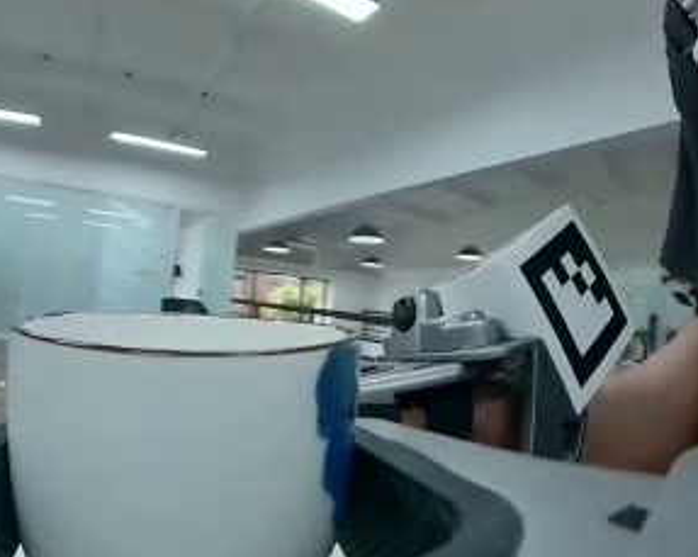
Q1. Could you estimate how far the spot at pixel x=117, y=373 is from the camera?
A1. approximately 0.05 m

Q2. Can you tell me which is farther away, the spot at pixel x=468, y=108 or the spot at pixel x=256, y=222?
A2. the spot at pixel x=256, y=222

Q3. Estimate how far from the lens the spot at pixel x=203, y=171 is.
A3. approximately 5.34 m

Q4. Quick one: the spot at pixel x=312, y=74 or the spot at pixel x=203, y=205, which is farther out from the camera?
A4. the spot at pixel x=203, y=205

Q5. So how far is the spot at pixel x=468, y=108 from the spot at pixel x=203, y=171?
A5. approximately 4.04 m

